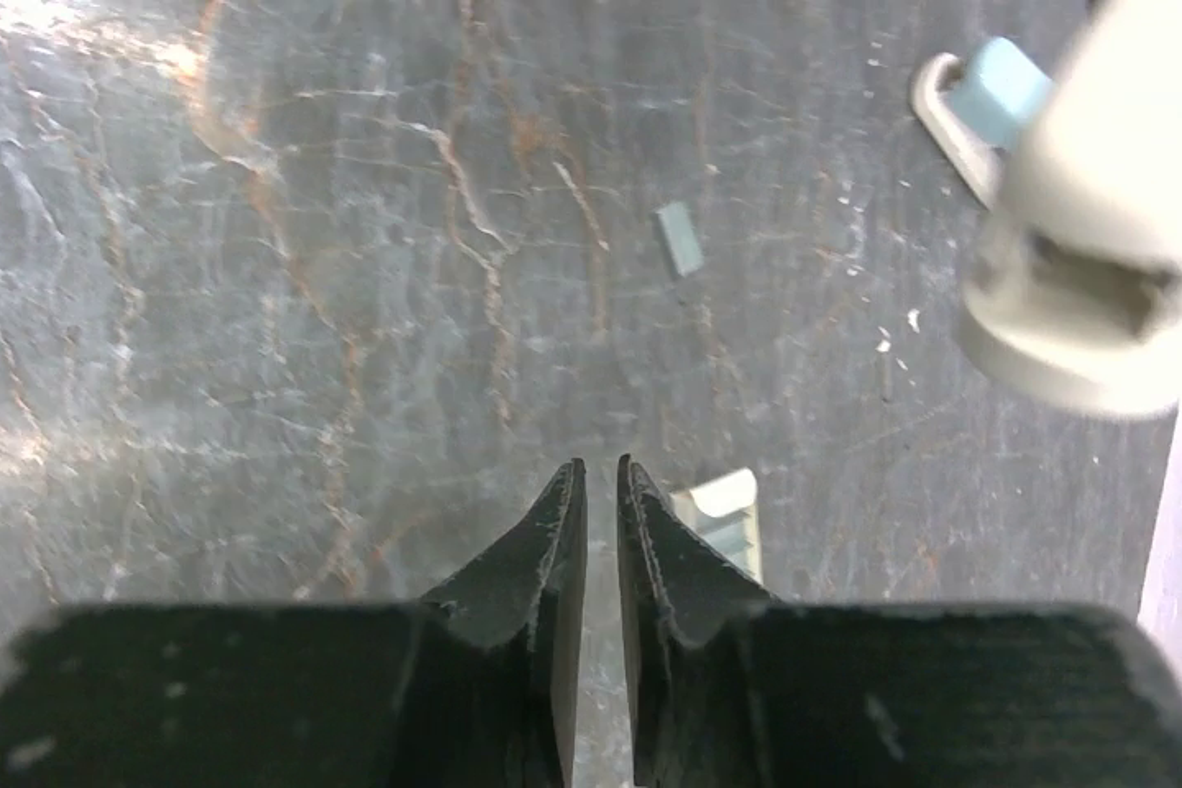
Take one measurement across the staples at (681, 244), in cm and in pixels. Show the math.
Physical span ≈ 2.5 cm
Edges: (667, 206), (691, 272)
Span in pixels = sqrt((691 - 667)^2 + (272 - 206)^2) = 70 px
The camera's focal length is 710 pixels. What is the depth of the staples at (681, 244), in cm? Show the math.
Distance from the camera = focal length * physical span / span in pixels = 710 * 2.5 / 70 = 25.4 cm
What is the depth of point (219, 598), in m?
0.19
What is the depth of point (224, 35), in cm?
17.5
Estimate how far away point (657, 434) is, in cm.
26.6
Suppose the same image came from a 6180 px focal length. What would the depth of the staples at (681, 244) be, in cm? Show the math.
Distance from the camera = focal length * physical span / span in pixels = 6180 * 2.5 / 70 = 220.7 cm
